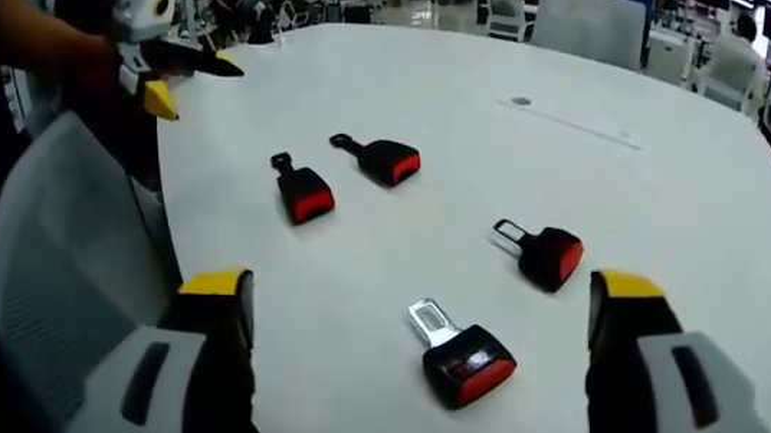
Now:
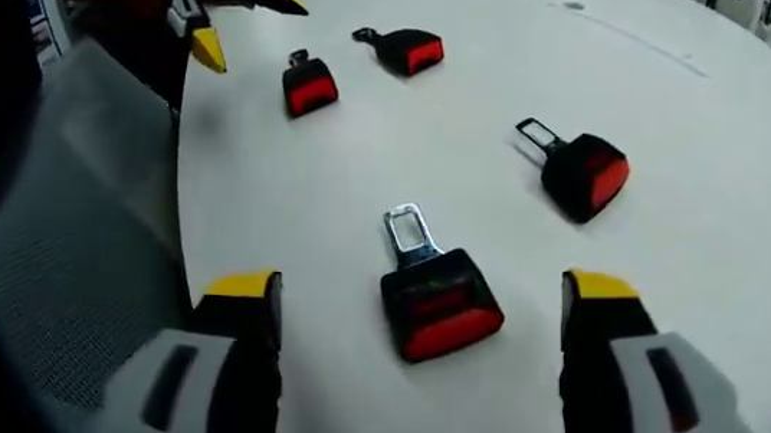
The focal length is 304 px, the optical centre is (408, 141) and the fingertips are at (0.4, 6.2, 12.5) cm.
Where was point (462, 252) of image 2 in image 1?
[477, 326]
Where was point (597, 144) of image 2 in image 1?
[559, 234]
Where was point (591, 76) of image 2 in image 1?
[544, 173]
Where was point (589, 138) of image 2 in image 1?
[551, 230]
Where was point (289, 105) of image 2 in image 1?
[292, 214]
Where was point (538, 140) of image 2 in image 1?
[512, 236]
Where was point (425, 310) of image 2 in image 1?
[464, 368]
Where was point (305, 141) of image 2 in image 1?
[313, 249]
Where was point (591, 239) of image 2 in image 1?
[562, 301]
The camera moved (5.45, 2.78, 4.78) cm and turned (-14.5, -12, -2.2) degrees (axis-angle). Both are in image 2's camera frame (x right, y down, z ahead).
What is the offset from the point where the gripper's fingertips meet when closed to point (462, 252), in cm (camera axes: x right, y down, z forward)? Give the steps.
Same point in image 1: (477, 326)
Lens distortion: too large to triangulate
Estimated depth ≈ 13.8 cm
Right of the camera ≈ 2.6 cm
Down from the camera ≈ 5.4 cm
Offset = (right, down, depth) - fingertips = (2.6, 5.4, 13.8) - (0.4, 6.2, 12.5) = (2.2, -0.8, 1.3) cm
Between the fingers? maybe
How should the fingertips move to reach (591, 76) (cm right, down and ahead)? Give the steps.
Same point in image 1: (544, 173)
Lens distortion: too large to triangulate
Estimated depth ≈ 27.0 cm
Right of the camera ≈ 19.1 cm
Down from the camera ≈ -6.7 cm
Offset = (right, down, depth) - fingertips = (19.1, -6.7, 27.0) - (0.4, 6.2, 12.5) = (18.7, -12.9, 14.5) cm
Between the fingers? no
